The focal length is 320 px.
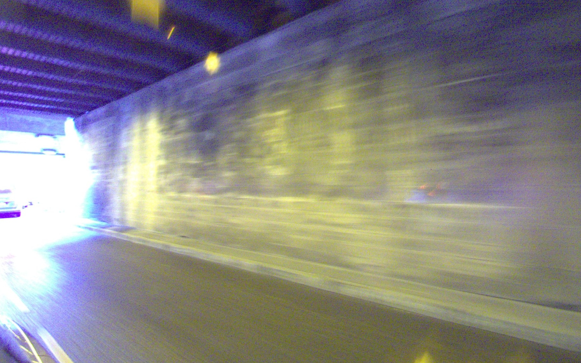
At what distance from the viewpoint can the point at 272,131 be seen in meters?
6.20

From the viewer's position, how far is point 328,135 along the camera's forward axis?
5.32 meters

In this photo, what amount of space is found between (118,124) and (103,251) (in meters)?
4.64

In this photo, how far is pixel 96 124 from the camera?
12.5 m

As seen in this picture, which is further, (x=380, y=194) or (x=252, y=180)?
(x=252, y=180)

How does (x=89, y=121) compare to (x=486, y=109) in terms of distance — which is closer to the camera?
(x=486, y=109)

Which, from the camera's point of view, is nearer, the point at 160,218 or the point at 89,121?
the point at 160,218

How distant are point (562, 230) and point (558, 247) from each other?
174 millimetres

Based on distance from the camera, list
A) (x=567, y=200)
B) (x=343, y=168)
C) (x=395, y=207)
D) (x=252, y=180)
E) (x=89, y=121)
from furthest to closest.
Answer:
(x=89, y=121)
(x=252, y=180)
(x=343, y=168)
(x=395, y=207)
(x=567, y=200)

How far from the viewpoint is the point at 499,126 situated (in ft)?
12.5

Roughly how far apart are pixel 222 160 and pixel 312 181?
99.9 inches

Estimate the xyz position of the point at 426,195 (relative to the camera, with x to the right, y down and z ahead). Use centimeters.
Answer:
(180, 18, 428)

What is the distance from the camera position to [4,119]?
1704 centimetres

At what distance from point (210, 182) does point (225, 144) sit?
0.99 metres

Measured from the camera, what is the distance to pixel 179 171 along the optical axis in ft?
27.4

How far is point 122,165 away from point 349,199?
8.87 m

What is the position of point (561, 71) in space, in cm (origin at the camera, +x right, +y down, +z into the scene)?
(285, -112, 345)

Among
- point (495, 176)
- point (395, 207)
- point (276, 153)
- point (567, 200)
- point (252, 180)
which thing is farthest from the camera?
point (252, 180)

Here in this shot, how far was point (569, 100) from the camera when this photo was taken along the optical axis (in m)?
3.39

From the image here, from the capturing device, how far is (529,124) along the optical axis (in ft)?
11.9

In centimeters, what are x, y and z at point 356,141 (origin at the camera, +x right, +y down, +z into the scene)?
(102, -61, 499)

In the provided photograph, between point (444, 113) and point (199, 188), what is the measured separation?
219 inches

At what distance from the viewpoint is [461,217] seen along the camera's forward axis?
13.1 feet
